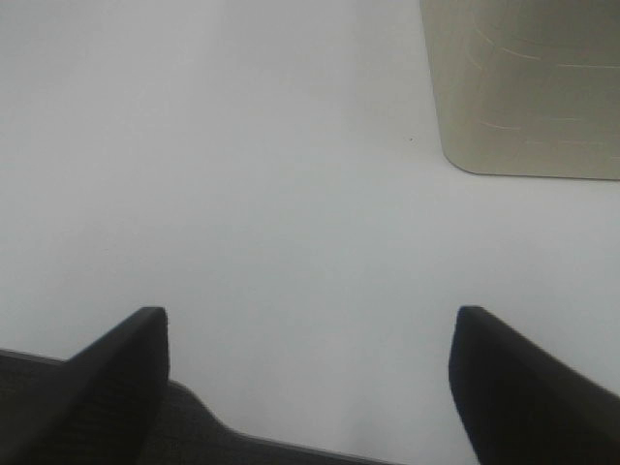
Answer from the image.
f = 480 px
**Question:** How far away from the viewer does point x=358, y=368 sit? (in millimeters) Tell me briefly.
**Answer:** The z-distance from the camera to point x=358, y=368 is 328 millimeters.

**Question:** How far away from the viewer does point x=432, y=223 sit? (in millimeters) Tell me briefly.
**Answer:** The z-distance from the camera to point x=432, y=223 is 394 millimeters.

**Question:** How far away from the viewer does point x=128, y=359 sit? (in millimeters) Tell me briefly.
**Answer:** The z-distance from the camera to point x=128, y=359 is 95 millimeters.

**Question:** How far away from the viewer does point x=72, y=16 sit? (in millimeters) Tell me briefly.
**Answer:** The z-distance from the camera to point x=72, y=16 is 529 millimeters.

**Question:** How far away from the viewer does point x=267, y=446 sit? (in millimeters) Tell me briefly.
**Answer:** The z-distance from the camera to point x=267, y=446 is 302 millimeters.

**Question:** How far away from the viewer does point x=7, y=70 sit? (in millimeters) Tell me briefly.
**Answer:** The z-distance from the camera to point x=7, y=70 is 481 millimeters.

